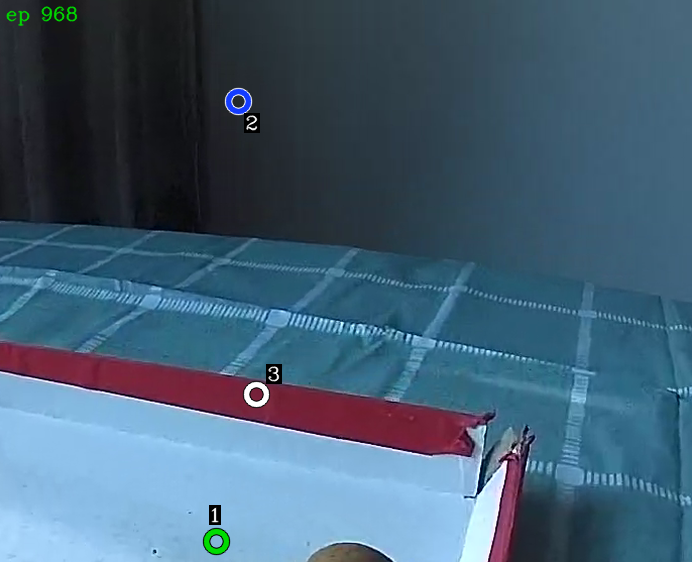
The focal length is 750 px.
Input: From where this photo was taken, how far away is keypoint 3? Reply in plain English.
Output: Estimated at 30.5 cm.
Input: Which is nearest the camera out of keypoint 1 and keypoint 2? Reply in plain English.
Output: That's keypoint 1.
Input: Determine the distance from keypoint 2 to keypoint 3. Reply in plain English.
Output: They're about 105.6 cm apart.
